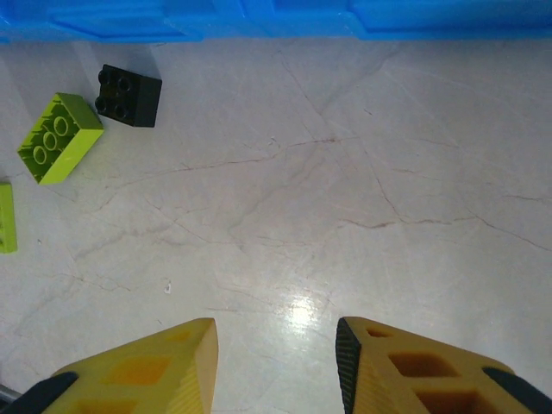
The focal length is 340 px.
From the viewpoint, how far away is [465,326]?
18.0cm

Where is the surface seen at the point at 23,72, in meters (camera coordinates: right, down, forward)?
(-0.194, -0.106, 0.262)

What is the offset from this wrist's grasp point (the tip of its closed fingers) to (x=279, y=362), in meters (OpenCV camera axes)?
(0.004, 0.069, 0.135)

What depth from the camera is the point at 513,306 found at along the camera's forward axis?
0.558 feet

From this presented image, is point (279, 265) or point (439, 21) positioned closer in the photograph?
point (439, 21)

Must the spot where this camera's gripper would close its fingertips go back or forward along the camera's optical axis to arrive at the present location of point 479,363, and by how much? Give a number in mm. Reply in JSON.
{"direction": "back", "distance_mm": 29}

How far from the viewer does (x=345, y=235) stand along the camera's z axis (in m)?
0.195

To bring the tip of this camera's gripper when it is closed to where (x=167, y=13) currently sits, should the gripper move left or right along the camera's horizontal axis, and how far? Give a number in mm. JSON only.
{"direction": "left", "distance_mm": 47}

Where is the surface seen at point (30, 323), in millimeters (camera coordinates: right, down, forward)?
(-232, 110, 322)

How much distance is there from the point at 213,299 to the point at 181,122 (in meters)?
0.122

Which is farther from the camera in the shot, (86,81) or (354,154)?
(86,81)

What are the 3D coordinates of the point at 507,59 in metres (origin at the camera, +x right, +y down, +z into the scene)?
(0.107, -0.067, 0.152)

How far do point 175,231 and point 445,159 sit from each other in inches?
6.86

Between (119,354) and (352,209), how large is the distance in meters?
0.146

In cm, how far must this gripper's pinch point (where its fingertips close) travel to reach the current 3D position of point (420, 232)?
11.9

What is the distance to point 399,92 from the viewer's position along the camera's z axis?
0.170 m

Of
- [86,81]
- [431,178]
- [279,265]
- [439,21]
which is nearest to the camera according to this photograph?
[439,21]

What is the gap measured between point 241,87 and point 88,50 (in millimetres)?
123

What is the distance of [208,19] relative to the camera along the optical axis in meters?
0.142

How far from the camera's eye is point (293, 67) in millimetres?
187

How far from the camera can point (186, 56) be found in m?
0.209

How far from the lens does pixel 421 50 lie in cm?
16.4

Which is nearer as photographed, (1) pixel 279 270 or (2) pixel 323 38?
(2) pixel 323 38

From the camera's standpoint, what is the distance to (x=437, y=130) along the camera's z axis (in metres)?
0.168

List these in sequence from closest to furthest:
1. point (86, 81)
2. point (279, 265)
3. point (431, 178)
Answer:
1. point (431, 178)
2. point (279, 265)
3. point (86, 81)

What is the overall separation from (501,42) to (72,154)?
26.4 centimetres

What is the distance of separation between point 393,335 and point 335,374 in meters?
0.158
